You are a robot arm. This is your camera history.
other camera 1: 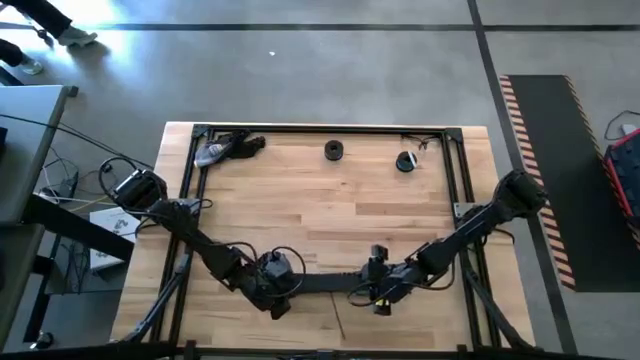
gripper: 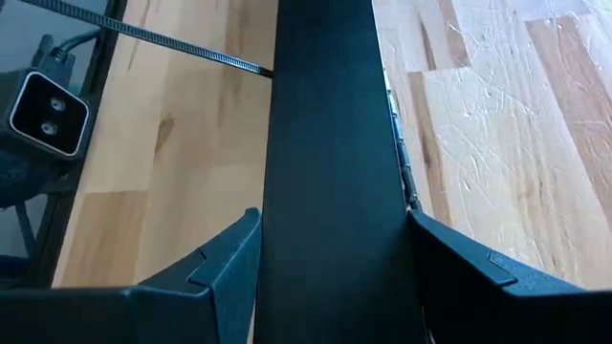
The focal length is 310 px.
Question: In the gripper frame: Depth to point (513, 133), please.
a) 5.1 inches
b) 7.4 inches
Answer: b

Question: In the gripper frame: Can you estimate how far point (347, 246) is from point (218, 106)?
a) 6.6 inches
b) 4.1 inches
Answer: a

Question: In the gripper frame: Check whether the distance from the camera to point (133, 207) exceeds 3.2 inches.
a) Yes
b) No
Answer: a

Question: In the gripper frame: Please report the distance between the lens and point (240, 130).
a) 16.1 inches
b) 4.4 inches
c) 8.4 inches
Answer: c

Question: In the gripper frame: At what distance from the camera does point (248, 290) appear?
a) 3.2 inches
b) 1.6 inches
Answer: a

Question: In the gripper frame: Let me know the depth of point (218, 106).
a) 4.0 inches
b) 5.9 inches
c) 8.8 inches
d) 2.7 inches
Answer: c

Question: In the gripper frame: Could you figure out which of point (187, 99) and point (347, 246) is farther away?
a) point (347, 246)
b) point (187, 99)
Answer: b

